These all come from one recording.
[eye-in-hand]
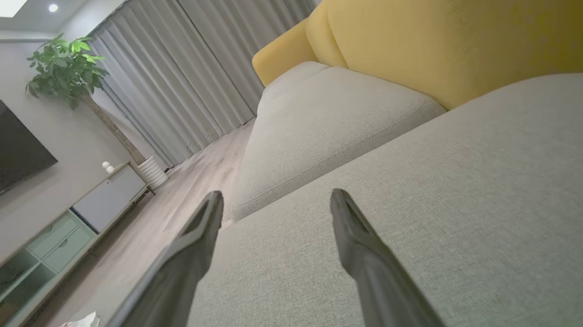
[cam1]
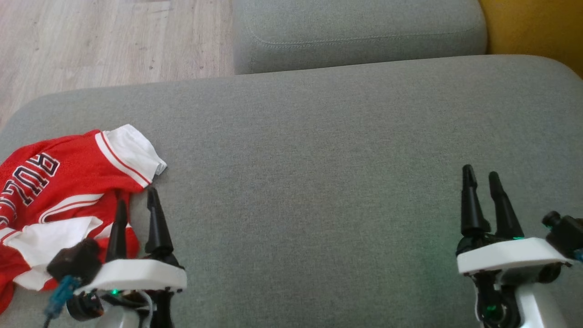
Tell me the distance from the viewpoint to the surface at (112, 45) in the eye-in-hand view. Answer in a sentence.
From the lens, the surface at (112, 45) in the eye-in-hand view is about 10.8 ft away.
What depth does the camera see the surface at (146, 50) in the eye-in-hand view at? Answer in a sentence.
The distance from the camera to the surface at (146, 50) in the eye-in-hand view is 10.9 ft.
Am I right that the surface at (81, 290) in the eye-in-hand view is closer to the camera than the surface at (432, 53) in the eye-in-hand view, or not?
No
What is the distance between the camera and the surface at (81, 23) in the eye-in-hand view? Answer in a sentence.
The surface at (81, 23) in the eye-in-hand view sits 10.2 ft from the camera.
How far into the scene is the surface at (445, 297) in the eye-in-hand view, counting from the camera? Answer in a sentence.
The depth of the surface at (445, 297) in the eye-in-hand view is 0.6 ft.
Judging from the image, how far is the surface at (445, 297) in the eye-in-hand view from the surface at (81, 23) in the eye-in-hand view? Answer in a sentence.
The surface at (445, 297) in the eye-in-hand view and the surface at (81, 23) in the eye-in-hand view are 14.4 ft apart.
